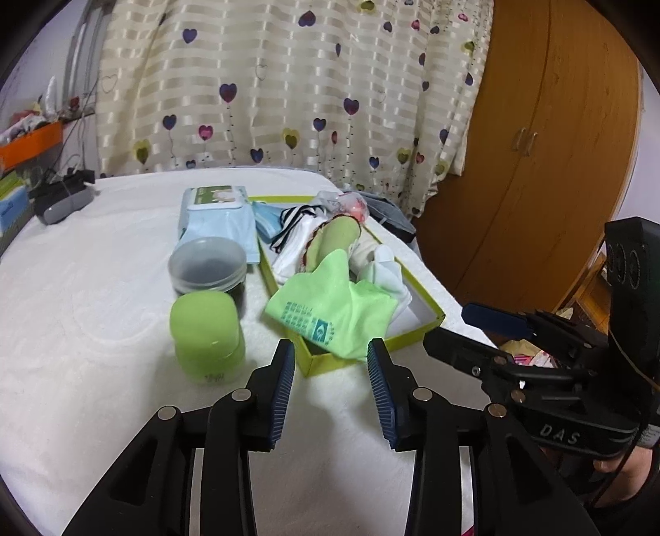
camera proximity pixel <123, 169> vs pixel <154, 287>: pixel <154, 287>
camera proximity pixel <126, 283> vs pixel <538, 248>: pixel <126, 283>
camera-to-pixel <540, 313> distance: 152mm
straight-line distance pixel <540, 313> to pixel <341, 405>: 179mm
